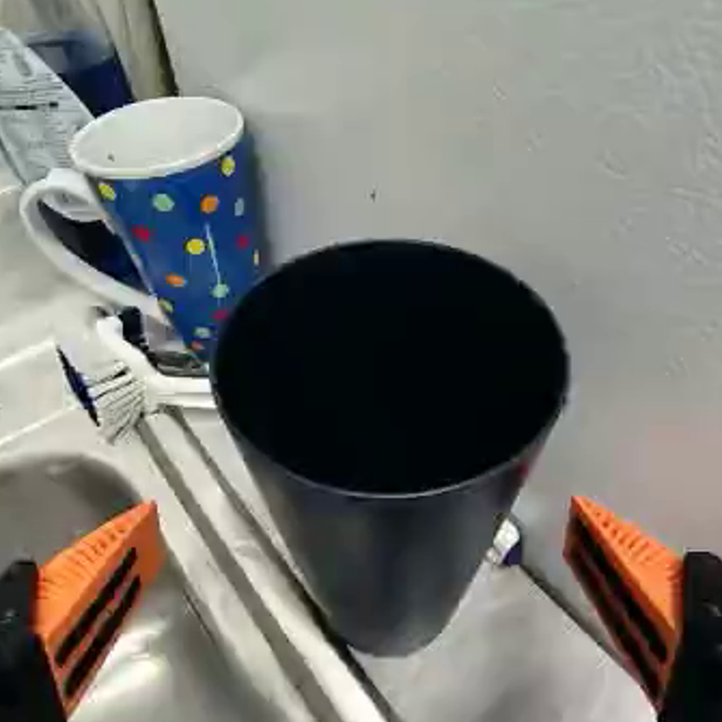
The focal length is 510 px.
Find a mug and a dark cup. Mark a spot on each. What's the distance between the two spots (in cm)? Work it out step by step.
Mug: pixel (162, 190), depth ~ 24.7 cm
Dark cup: pixel (393, 373), depth ~ 18.5 cm
Difference across the image ~ 14.1 cm
Depth difference = 24.7 - 18.5 = 6.2 cm
Straight-line distance = sqrt(difference across the image**2 + depth difference**2) = sqrt(14.1**2 + 6.2**2) = 15.4 cm
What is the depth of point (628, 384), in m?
0.159
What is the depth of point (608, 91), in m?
0.121
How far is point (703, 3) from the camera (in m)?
0.098
